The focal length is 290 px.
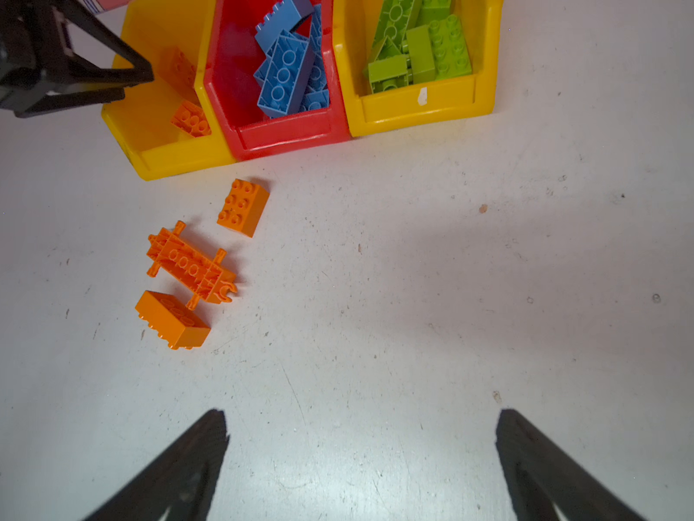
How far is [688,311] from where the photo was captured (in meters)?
0.18

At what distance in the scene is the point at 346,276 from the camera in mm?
263

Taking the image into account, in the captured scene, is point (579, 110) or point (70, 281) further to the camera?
point (70, 281)

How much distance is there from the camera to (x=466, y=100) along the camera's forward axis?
230mm

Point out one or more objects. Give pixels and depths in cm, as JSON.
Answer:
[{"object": "jagged orange assembly", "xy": [190, 264], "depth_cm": 29.1}, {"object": "yellow bin", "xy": [422, 113], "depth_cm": 24.1}, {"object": "orange brick", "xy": [242, 207], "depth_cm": 29.0}, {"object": "red bin", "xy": [286, 135], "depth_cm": 27.3}]

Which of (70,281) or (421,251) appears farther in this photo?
(70,281)

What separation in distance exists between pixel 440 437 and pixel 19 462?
0.44 m

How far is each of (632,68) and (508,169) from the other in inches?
4.90

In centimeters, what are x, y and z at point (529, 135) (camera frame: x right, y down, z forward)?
(15.6, -10.0, 24.3)

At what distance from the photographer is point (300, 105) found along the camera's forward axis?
0.28 meters

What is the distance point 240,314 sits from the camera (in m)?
0.29

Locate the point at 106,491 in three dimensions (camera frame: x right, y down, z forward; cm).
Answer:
(-22.6, 20.4, 28.3)

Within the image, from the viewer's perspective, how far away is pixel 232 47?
28.9 centimetres

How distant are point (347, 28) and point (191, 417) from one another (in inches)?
13.43

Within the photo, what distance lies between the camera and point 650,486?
0.560 ft

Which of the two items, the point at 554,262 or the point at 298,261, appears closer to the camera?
the point at 554,262

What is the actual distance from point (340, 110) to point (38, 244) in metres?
0.45

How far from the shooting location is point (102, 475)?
0.949 feet
